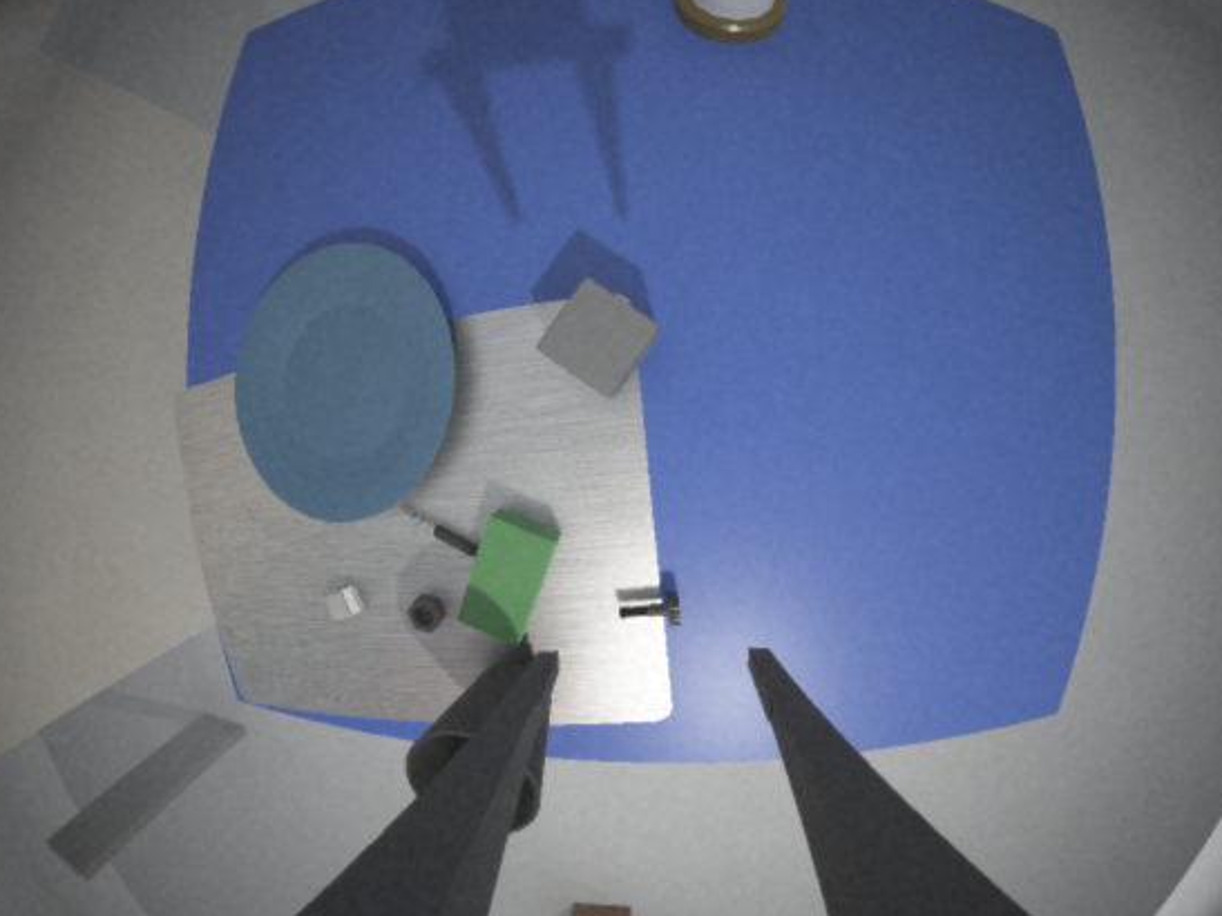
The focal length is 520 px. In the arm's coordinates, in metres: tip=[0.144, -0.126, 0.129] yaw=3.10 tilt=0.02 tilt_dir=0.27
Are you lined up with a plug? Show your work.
Plug: pixel (443, 535)
Going straight down, the gripper lands at: (656, 507)
Gap right in the image ≈ -0.153 m
Gap up in the image ≈ -0.016 m
Image right, in the arm's axes = (cos(yaw), sin(yaw)) = (cos(3.10), sin(3.10)) = (-0.999, 0.042)
Image up, in the arm's axes = (-sin(yaw), cos(yaw)) = (-0.042, -0.999)
Move = gap right × image right + gap up × image up = -0.153 × (-0.999, 0.042) + (-0.016) × (-0.042, -0.999) = (0.154, 0.010) m
New position = tip + move = (0.144, -0.126) + (0.154, 0.010) = (0.298, -0.116) m
Length of the move = √(0.154² + 0.010²) = 0.154 m
Lined up (within 0.02 m)? 0.154 ≥ 0.02, so no
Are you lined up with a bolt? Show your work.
Bolt: pixel (655, 611)
Going straight down, the gripper lands at: (656, 507)
Gap right in the image ≈ -0.001 m
Gap up in the image ≈ -0.069 m
Image right, in the arm's axes = (cos(yaw), sin(yaw)) = (cos(3.10), sin(3.10)) = (-0.999, 0.042)
Image up, in the arm's axes = (-sin(yaw), cos(yaw)) = (-0.042, -0.999)
Move = gap right × image right + gap up × image up = -0.001 × (-0.999, 0.042) + (-0.069) × (-0.042, -0.999) = (0.004, 0.069) m
New position = tip + move = (0.144, -0.126) + (0.004, 0.069) = (0.148, -0.057) m
Length of the move = √(0.004² + 0.069²) = 0.069 m
Lined up (within 0.02 m)? 0.069 ≥ 0.02, so no
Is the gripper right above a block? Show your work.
Block: pixel (508, 575)
Going straight down, the gripper lands at: (656, 507)
Gap right in the image ≈ -0.101 m
Gap up in the image ≈ -0.040 m
Image right, in the arm's axes = (cos(yaw), sin(yaw)) = (cos(3.10), sin(3.10)) = (-0.999, 0.042)
Image up, in the arm's axes = (-sin(yaw), cos(yaw)) = (-0.042, -0.999)
Move = gap right × image right + gap up × image up = -0.101 × (-0.999, 0.042) + (-0.040) × (-0.042, -0.999) = (0.103, 0.036) m
New position = tip + move = (0.144, -0.126) + (0.103, 0.036) = (0.247, -0.090) m
Length of the move = √(0.103² + 0.036²) = 0.109 m
Lined up (within 0.02 m)? 0.109 ≥ 0.02, so no
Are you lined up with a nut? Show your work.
Nut: pixel (421, 617)
Going straight down, the gripper lands at: (656, 507)
Gap right in the image ≈ -0.184 m
Gap up in the image ≈ -0.085 m
Image right, in the arm's axes = (cos(yaw), sin(yaw)) = (cos(3.10), sin(3.10)) = (-0.999, 0.042)
Image up, in the arm's axes = (-sin(yaw), cos(yaw)) = (-0.042, -0.999)
Move = gap right × image right + gap up × image up = -0.184 × (-0.999, 0.042) + (-0.085) × (-0.042, -0.999) = (0.187, 0.077) m
New position = tip + move = (0.144, -0.126) + (0.187, 0.077) = (0.331, -0.049) m
Length of the move = √(0.187² + 0.077²) = 0.202 m
Lined up (within 0.02 m)? 0.202 ≥ 0.02, so no
